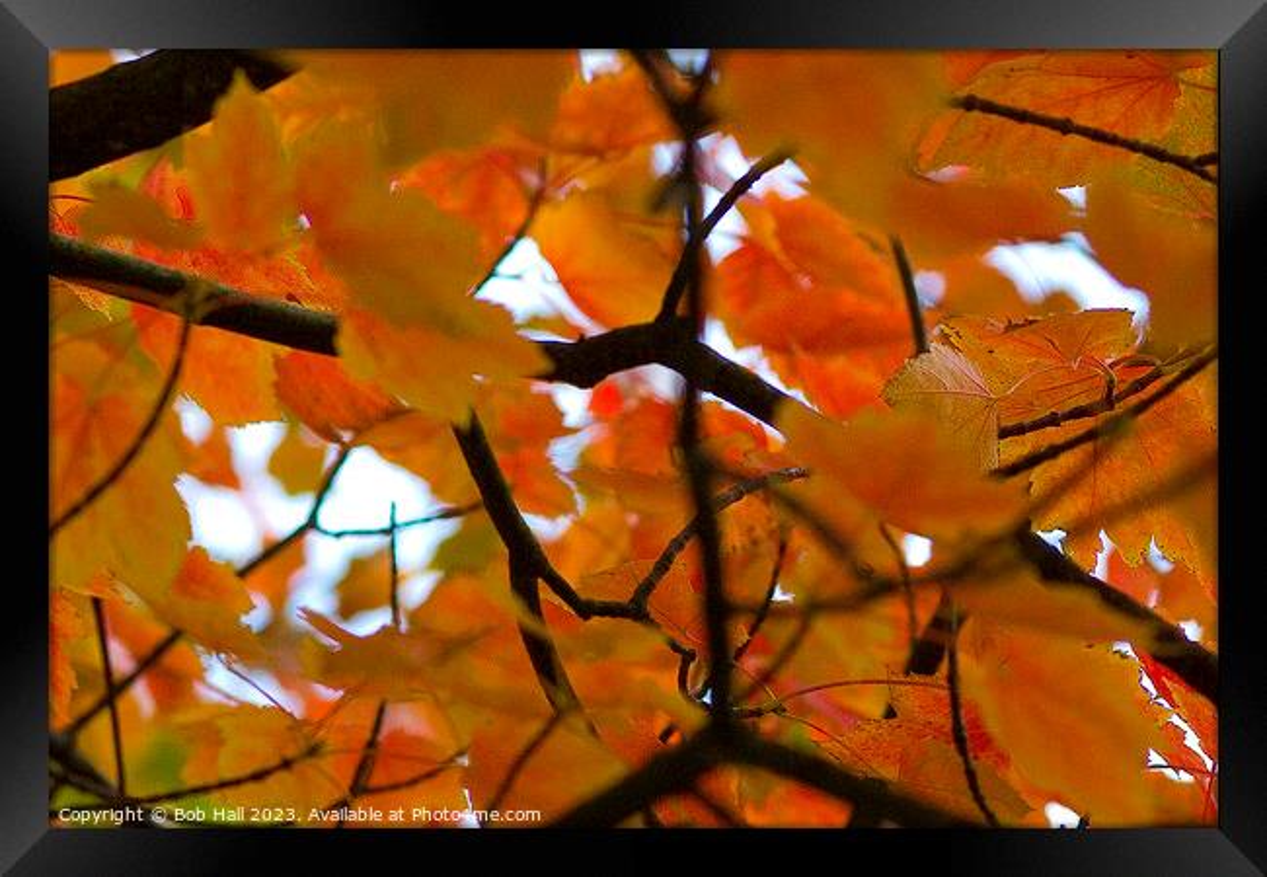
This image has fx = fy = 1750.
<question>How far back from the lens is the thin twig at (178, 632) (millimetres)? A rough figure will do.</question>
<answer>894 millimetres</answer>
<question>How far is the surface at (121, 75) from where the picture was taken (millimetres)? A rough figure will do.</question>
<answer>868 millimetres</answer>
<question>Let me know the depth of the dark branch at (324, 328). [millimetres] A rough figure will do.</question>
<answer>832 millimetres</answer>
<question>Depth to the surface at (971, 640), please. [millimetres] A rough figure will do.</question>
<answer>819 millimetres</answer>
